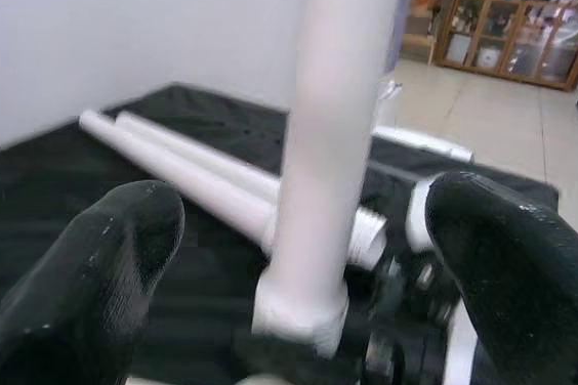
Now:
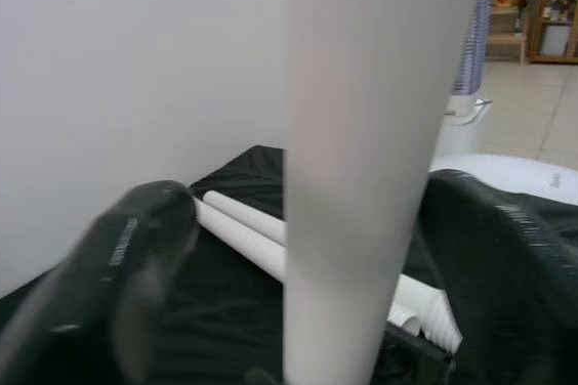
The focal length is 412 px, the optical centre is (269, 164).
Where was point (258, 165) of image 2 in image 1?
[178, 102]
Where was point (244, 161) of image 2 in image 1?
[163, 97]
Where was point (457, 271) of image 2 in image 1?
on the gripper
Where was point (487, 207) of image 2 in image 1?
on the gripper
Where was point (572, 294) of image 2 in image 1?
on the gripper
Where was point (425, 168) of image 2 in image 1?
on the gripper
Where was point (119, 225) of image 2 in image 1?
on the gripper
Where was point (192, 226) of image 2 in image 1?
on the gripper
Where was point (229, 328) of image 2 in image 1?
hidden
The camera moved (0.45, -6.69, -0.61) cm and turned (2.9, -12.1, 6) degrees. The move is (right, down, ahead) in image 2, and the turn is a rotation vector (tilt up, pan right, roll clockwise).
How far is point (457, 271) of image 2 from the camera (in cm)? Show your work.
In image 1: it moves with the camera, so can't triangulate
Depth ≈ 7.9 cm
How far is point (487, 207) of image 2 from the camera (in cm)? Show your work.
In image 1: it moves with the camera, so can't triangulate
Depth ≈ 7.3 cm
